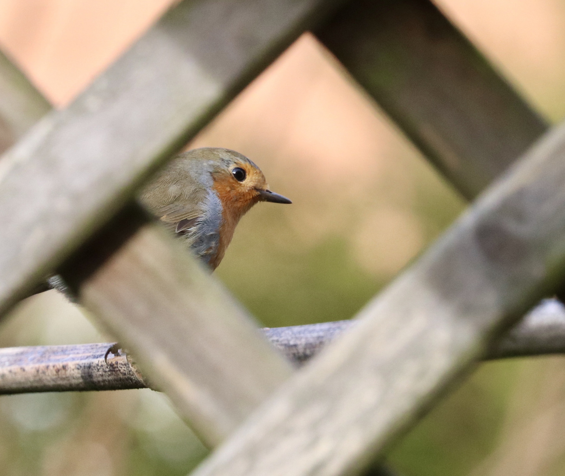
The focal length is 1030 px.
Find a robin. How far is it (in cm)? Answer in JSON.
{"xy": [199, 202], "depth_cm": 42.1}
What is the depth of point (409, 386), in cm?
22.5
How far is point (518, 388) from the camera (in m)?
0.53
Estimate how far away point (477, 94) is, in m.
0.24
